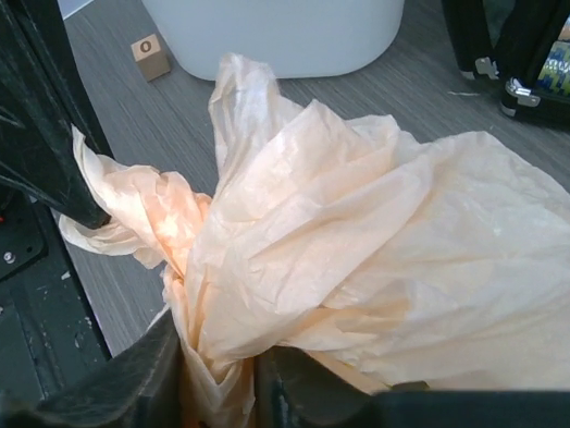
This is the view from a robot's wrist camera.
Poking the small wooden cube at (150, 57) so it moves toward the image's vertical centre line: left or right side?
Answer:
Left.
Were the small wooden cube at (150, 57) moved across to the gripper's other side, would it appear left of the gripper in the image?
Answer:
No.
